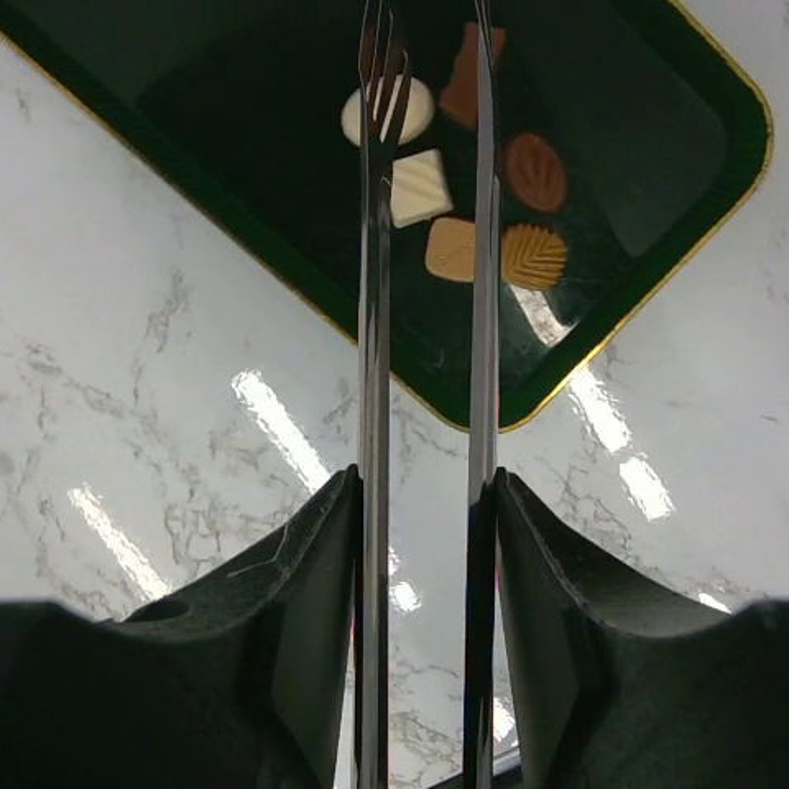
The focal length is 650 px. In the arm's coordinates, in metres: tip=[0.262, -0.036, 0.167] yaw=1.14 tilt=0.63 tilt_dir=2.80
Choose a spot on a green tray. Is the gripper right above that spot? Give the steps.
Green tray: pixel (226, 91)
Going straight down, the gripper lands at: (448, 364)
Gap right in the picture ≈ -0.094 m
Gap up in the picture ≈ 0.119 m
Picture right, in the arm's axes = (cos(yaw), sin(yaw)) = (cos(1.14), sin(1.14)) = (0.418, 0.909)
Picture up, in the arm's axes = (-sin(yaw), cos(yaw)) = (-0.909, 0.418)
Move = gap right * picture right + gap up * picture up = -0.094 * (0.418, 0.909) + 0.119 * (-0.909, 0.418) = (-0.147, -0.036) m
Target = tip + move = (0.262, -0.036) + (-0.147, -0.036) = (0.115, -0.072) m
Distance to move = sqrt((-0.147)^2 + (-0.036)^2) = 0.151 m
Lined up (within 0.02 m)? 0.151 >= 0.02, so no
